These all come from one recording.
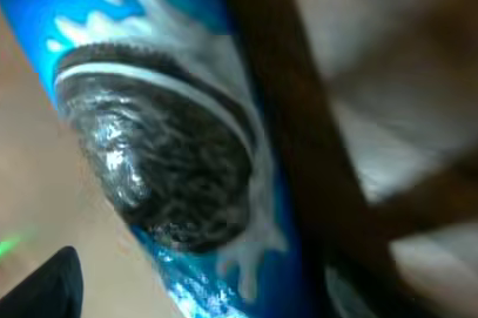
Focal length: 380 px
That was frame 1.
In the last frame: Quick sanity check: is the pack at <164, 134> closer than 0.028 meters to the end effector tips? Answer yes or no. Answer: No
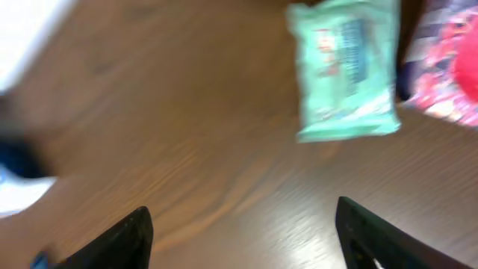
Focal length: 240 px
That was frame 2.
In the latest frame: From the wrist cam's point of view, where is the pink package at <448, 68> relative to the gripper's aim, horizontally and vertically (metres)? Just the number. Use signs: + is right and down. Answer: +0.14, -0.05
